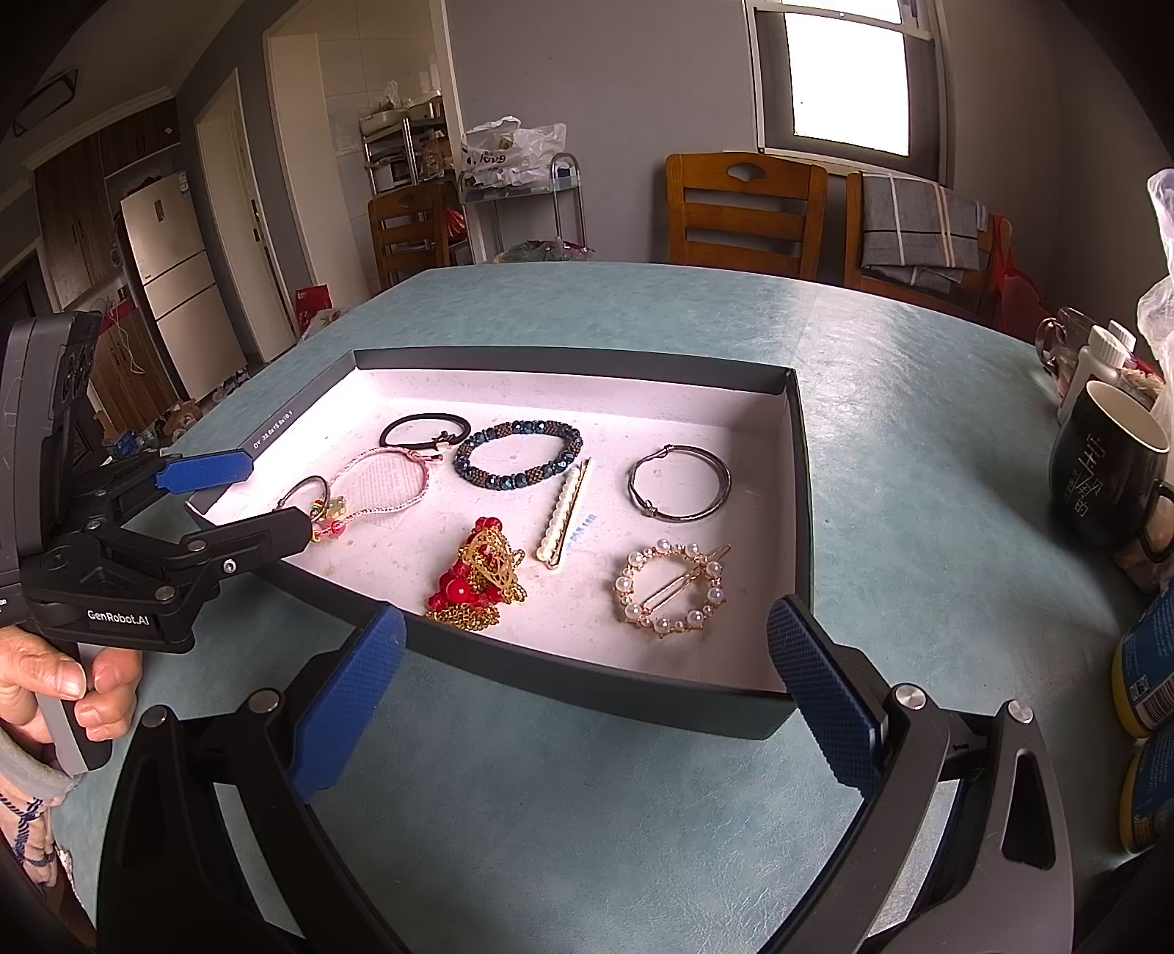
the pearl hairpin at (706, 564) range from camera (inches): 6.5
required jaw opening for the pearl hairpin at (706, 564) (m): 0.041
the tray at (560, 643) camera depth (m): 0.154
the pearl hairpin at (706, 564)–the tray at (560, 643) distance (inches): 2.4
